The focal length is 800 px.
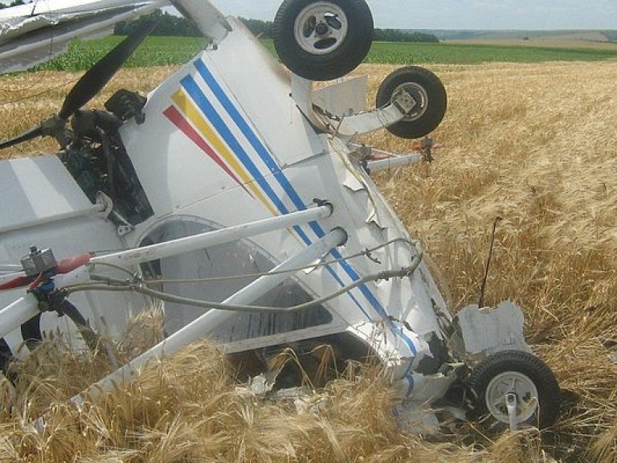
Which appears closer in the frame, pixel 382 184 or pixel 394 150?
pixel 382 184

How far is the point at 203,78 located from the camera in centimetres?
373

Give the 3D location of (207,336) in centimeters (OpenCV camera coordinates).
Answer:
(-39, 41, 310)

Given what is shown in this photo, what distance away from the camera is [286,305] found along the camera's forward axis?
346 cm

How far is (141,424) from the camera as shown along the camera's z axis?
2455mm

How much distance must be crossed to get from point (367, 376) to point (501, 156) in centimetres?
585

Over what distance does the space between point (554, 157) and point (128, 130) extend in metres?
4.40

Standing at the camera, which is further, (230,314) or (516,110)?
(516,110)

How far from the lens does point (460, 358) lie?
3.25 meters

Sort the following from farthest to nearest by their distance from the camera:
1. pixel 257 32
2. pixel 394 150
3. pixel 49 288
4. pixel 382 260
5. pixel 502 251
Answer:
pixel 394 150, pixel 502 251, pixel 257 32, pixel 382 260, pixel 49 288

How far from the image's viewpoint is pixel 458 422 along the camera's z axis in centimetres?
312

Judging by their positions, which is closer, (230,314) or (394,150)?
(230,314)

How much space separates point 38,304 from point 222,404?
0.68 metres

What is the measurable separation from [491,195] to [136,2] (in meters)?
2.86

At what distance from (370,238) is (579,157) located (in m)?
4.03

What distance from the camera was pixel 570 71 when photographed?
37.4 metres

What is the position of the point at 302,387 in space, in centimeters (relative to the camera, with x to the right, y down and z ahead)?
(-2, 59, 303)

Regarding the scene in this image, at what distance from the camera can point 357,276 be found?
329 cm

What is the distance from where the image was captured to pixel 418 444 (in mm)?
2547

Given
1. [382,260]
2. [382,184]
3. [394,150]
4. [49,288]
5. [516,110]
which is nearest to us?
[49,288]

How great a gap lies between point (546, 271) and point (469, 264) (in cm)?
44

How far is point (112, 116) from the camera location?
3875 millimetres

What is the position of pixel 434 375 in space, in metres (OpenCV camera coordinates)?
(0.48, 0.55, 3.06)
